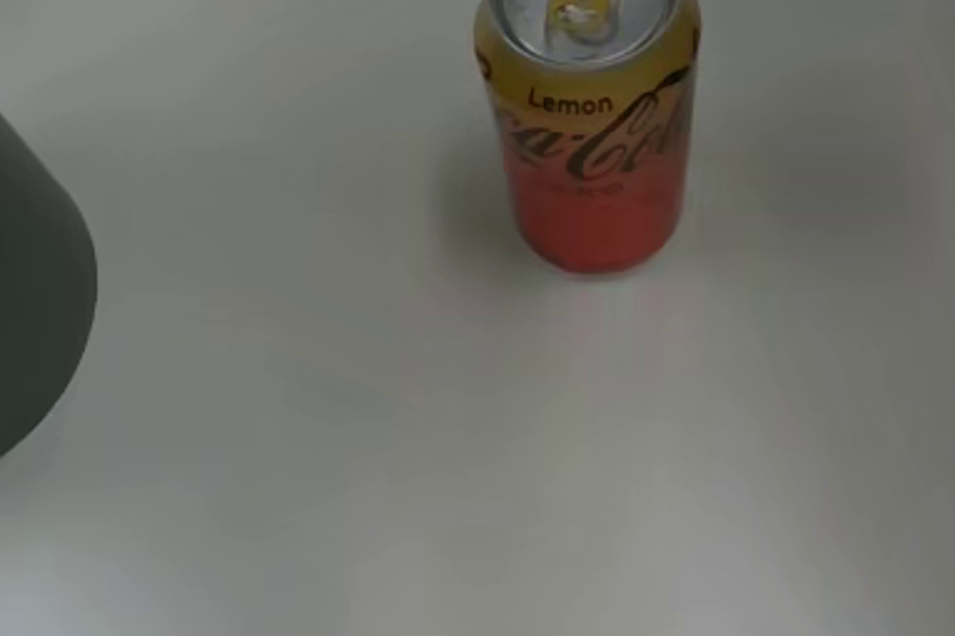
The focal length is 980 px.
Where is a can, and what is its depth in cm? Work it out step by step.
Location: (587, 56)
Edge pixels: (489, 91), (691, 91)
Size in the image = 691 - 489 = 202 px
Physical size ≈ 5.9 cm
Distance = focal length * physical size / size in the image = 980 * 5.9 / 202 = 28.6 cm
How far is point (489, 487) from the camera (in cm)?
35.7
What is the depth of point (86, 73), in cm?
42.7
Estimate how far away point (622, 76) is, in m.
0.26
